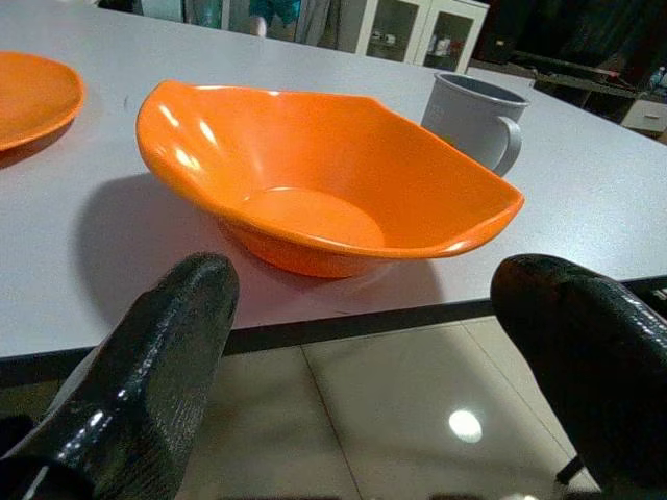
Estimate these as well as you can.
**Depth estimate for the spot at x=227, y=281, please. Answer in a sentence.**
The distance between the lens and the spot at x=227, y=281 is 9.2 cm.

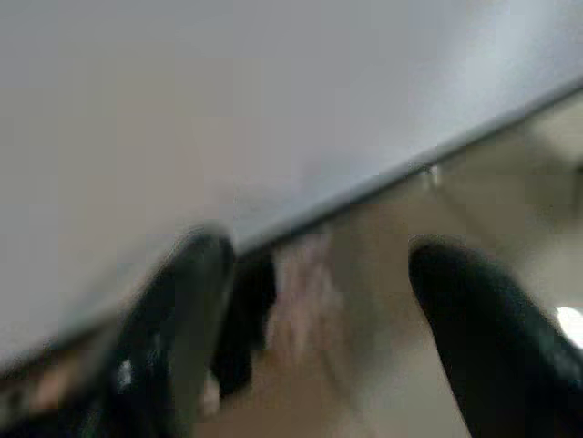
**Depth estimate for the spot at x=320, y=302, please. Answer in a sentence.**
The distance between the lens and the spot at x=320, y=302 is 85.1 cm.

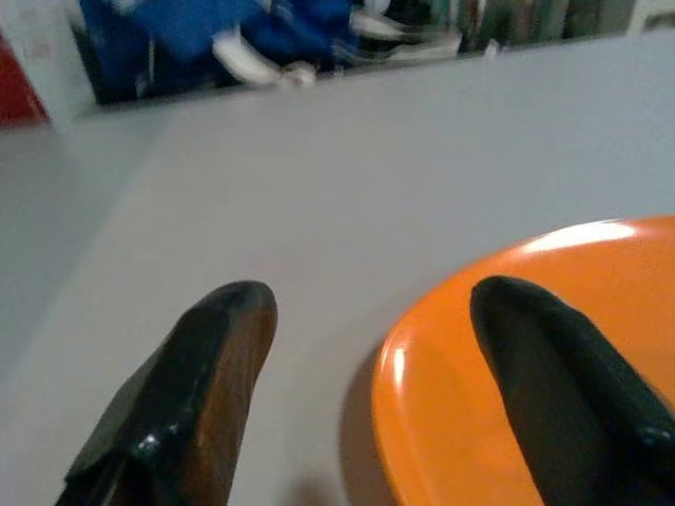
**Depth estimate for the spot at x=449, y=467, please. Answer in a sentence.**
The distance between the lens and the spot at x=449, y=467 is 13.3 cm.

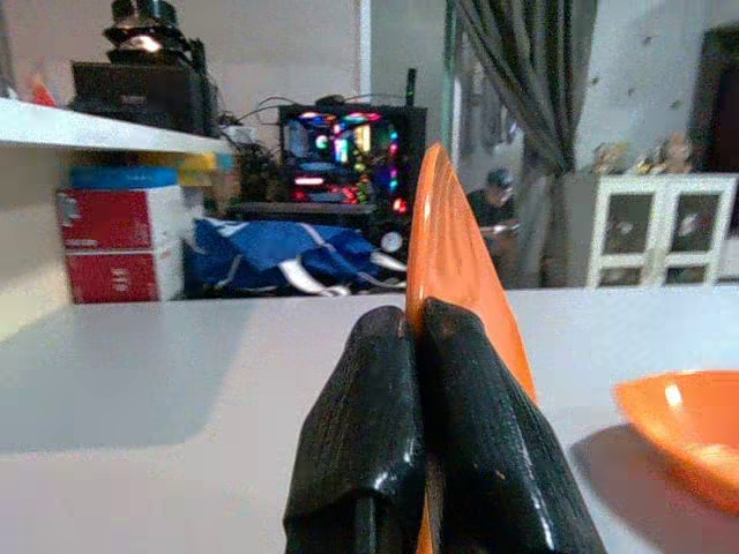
**Depth estimate for the spot at x=639, y=534, please. Answer in a sentence.**
The distance between the lens and the spot at x=639, y=534 is 32.5 cm.

